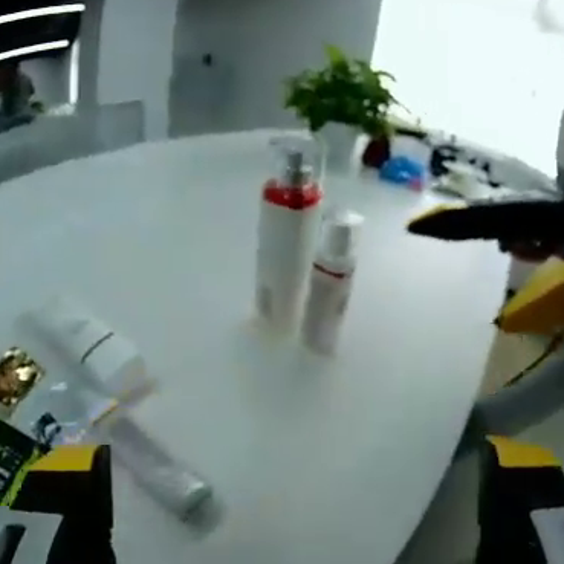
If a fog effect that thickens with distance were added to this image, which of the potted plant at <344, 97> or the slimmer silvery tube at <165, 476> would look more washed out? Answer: the potted plant
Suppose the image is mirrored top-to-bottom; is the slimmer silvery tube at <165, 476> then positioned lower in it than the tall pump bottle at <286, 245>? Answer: no
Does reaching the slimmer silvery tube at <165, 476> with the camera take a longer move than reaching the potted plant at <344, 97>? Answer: no
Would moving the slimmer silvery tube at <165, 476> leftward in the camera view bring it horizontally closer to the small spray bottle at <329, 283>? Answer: no
